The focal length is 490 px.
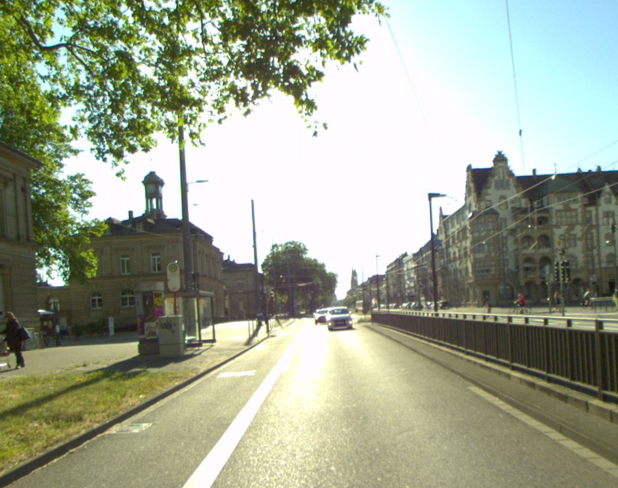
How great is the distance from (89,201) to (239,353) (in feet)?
78.4

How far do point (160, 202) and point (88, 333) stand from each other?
82.0 ft

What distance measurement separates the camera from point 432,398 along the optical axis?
26.2ft

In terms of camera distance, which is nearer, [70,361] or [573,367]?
[573,367]

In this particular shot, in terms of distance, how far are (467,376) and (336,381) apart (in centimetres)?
286

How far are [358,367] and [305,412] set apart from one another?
5284mm

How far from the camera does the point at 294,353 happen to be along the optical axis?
1790 centimetres

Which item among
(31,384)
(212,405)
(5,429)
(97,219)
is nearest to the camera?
(5,429)

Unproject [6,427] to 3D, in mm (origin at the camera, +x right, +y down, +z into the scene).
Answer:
(-4511, 2756, 7202)

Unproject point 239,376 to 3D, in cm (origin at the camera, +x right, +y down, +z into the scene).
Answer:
(-179, 350, 1257)

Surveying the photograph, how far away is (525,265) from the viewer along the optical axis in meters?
78.4

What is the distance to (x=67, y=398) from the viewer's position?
31.0 ft

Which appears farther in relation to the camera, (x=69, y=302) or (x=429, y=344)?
(x=69, y=302)

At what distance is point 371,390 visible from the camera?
912 centimetres

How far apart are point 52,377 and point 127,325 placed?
1551 inches

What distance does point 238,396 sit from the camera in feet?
31.4

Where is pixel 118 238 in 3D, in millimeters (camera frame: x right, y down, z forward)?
(-20271, -253, 53882)

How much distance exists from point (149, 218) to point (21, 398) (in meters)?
47.9

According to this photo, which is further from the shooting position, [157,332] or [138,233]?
[138,233]

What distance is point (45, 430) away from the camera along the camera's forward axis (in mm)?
6839

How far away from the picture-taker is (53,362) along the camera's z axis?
17990 millimetres

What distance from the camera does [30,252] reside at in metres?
25.6

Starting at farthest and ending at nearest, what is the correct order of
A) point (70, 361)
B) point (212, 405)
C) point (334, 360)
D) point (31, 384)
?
point (70, 361) → point (334, 360) → point (31, 384) → point (212, 405)
